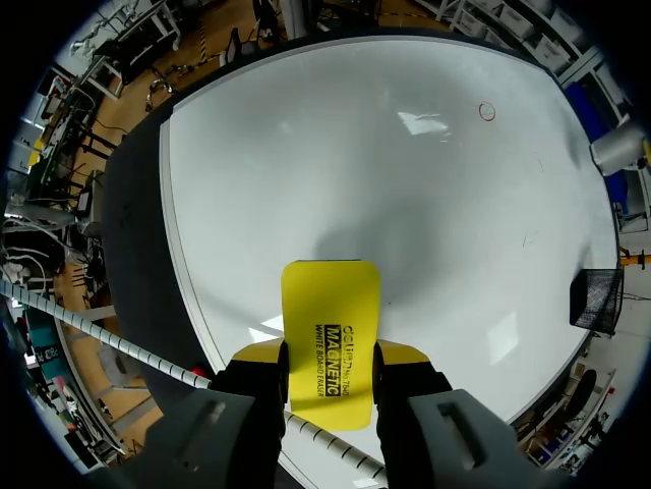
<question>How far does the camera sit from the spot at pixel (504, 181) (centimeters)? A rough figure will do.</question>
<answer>16 cm.</answer>
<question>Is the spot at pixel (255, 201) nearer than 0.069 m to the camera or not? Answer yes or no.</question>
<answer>No</answer>
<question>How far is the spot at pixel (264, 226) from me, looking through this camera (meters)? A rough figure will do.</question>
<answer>That's 0.17 m.</answer>
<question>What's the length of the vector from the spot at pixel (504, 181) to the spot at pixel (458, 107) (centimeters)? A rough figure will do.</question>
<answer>Around 10 cm.</answer>
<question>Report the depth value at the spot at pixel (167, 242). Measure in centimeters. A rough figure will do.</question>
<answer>It's roughly 17 cm from the lens.</answer>
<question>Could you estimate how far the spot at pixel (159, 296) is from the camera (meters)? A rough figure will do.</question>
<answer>That's 0.17 m.</answer>
